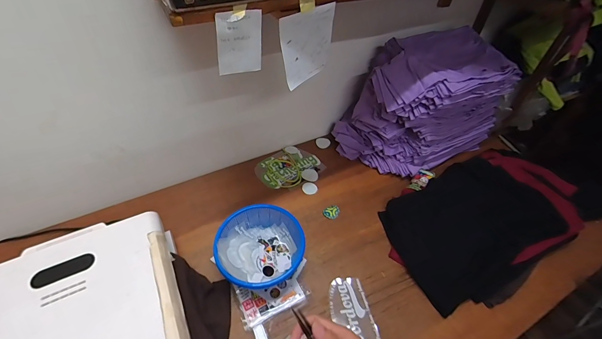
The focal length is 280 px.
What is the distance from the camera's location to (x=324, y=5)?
0.506 metres

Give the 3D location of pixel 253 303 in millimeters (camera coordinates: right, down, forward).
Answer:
(-129, 362, 764)

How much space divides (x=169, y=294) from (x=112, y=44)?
2.461 ft

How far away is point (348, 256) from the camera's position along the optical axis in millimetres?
873

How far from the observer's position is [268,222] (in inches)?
34.10

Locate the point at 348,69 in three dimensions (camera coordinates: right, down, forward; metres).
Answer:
(0.181, -0.381, 1.078)

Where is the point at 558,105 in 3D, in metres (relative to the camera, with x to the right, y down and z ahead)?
(1.108, -0.274, 1.215)

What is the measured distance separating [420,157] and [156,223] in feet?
2.883

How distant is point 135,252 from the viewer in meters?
0.667

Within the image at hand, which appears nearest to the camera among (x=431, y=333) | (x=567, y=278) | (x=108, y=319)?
(x=108, y=319)

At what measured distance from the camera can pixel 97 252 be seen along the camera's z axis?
66.3 centimetres

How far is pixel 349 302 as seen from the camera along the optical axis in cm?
78.0

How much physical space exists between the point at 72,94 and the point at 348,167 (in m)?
0.972

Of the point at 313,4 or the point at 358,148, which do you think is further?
the point at 358,148

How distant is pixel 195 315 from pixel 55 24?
35.16 inches

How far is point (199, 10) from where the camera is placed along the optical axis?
418 mm

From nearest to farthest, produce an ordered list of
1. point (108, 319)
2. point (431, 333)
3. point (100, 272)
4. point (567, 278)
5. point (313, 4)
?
point (313, 4)
point (108, 319)
point (100, 272)
point (431, 333)
point (567, 278)

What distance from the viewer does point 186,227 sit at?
0.914m

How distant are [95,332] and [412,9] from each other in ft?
4.255

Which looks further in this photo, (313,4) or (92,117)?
(92,117)

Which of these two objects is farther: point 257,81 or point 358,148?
point 358,148

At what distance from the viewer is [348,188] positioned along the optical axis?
1.046 m

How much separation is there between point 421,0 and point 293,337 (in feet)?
3.692
